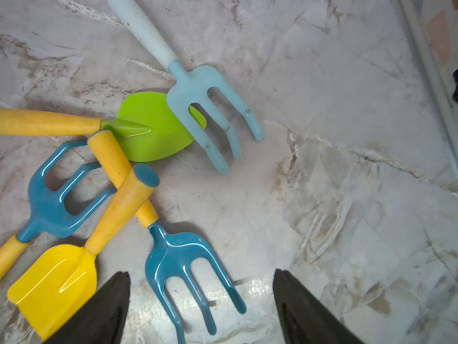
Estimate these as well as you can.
Does aligning the hand with the green spade at 153,128 involve moving right? -> nope
Does aligning the hand with the yellow shovel at 57,286 involve moving right? -> nope
How far must the fingertips go to be at the pale-blue rake at 199,90? Tell me briefly. -> About 6.5 inches from the pale-blue rake at 199,90.
